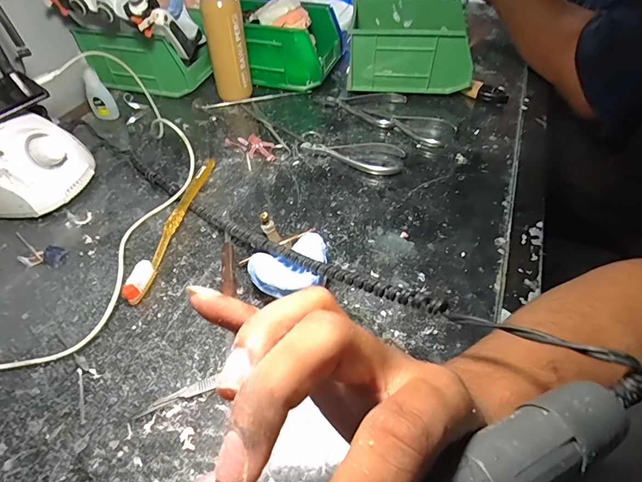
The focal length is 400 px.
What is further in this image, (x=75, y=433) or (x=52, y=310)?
(x=52, y=310)

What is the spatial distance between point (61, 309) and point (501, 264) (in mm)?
395

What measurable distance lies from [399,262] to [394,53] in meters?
0.32

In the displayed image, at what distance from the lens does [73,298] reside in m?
0.35

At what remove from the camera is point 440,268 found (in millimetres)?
364

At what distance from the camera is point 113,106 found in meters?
0.54

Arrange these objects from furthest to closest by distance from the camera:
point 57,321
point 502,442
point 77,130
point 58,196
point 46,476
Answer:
point 77,130 > point 58,196 > point 57,321 > point 46,476 > point 502,442

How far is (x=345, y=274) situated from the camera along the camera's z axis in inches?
11.19

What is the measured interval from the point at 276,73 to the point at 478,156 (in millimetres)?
313

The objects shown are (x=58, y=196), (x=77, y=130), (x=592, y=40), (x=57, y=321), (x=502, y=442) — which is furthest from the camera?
(x=592, y=40)

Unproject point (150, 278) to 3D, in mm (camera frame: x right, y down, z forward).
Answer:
(-151, 33, 352)

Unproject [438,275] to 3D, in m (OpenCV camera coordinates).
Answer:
(0.107, 0.032, 0.360)

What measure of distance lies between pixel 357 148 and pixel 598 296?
0.980 feet

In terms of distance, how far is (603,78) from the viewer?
1.867 feet

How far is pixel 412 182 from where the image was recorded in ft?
1.48

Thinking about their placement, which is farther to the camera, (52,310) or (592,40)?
(592,40)

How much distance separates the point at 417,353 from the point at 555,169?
61.0cm

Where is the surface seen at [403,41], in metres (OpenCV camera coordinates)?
(0.108, -0.259, 0.515)

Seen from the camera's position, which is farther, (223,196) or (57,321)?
(223,196)

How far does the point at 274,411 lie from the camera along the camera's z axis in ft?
0.35

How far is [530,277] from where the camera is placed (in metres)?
0.36

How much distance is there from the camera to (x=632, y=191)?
74.4 centimetres

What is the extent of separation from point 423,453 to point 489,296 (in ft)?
0.89
